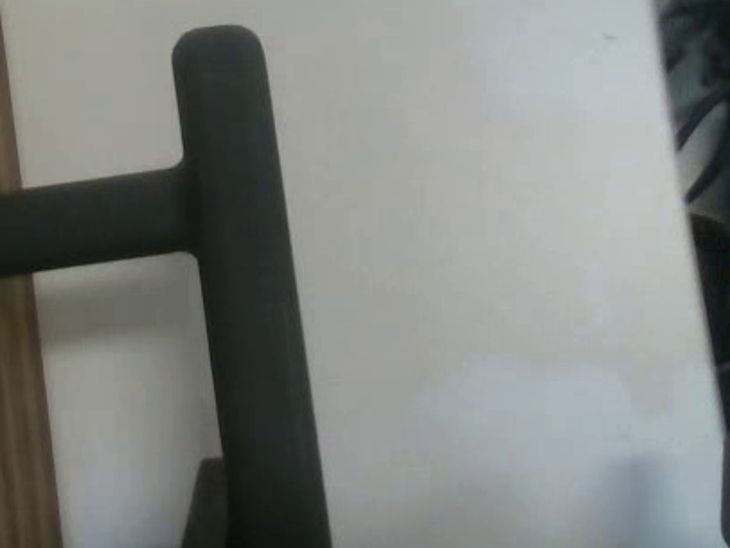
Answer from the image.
<question>Give me the depth of the surface at <168, 185>.
A) 41.1 cm B) 25.9 cm C) 10.3 cm D) 16.3 cm</question>
<answer>D) 16.3 cm</answer>
<question>distance from camera to the surface at <605, 410>?
A) 46.6 cm B) 23.5 cm</question>
<answer>B) 23.5 cm</answer>
<question>Find the distance between the surface at <8, 65> and the camera.
A) 2.9 cm B) 23.9 cm C) 5.8 cm D) 11.8 cm</question>
<answer>B) 23.9 cm</answer>
<question>Is the surface at <191, 469> farther from the camera than the surface at <204, 72>, or is it the other way around?
A) the surface at <191, 469> B) the surface at <204, 72></question>
<answer>A) the surface at <191, 469></answer>
<question>Report the point-to-point distance between the surface at <191, 469> and the surface at <204, 72>.
A) 4.9 cm B) 2.4 cm C) 10.2 cm D) 21.1 cm</question>
<answer>C) 10.2 cm</answer>
